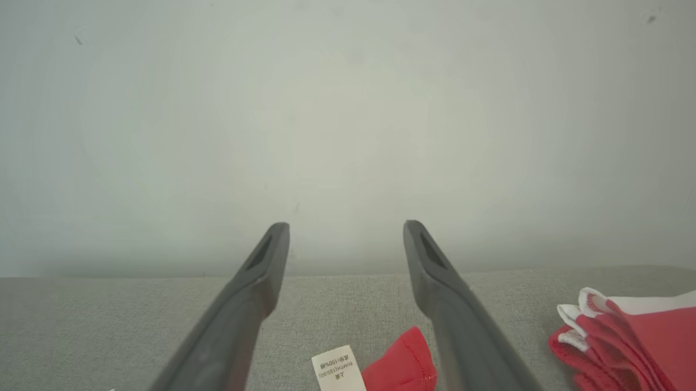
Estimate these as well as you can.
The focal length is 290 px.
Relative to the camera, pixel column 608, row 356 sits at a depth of 16.7 cm.
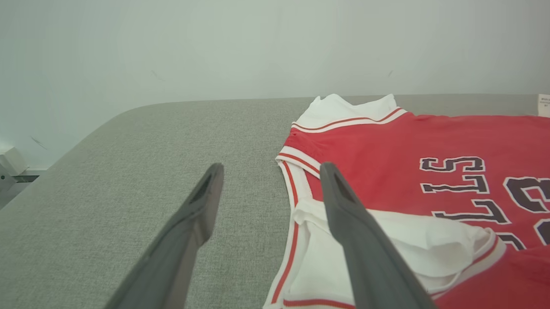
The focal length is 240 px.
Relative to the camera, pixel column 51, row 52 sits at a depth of 58.2 cm.
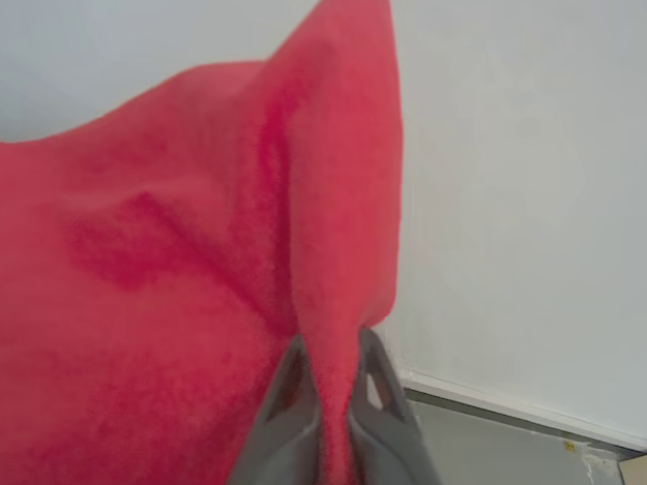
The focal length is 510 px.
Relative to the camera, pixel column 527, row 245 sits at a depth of 44.2 cm.
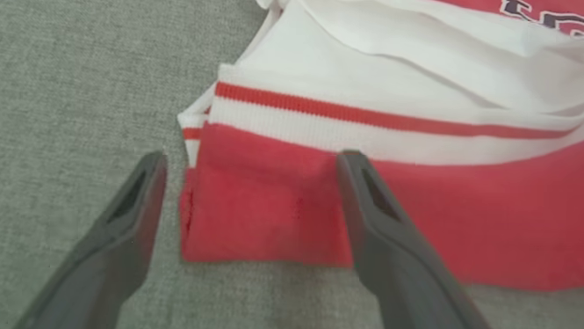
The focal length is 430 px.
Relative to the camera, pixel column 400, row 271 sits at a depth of 7.7 cm.
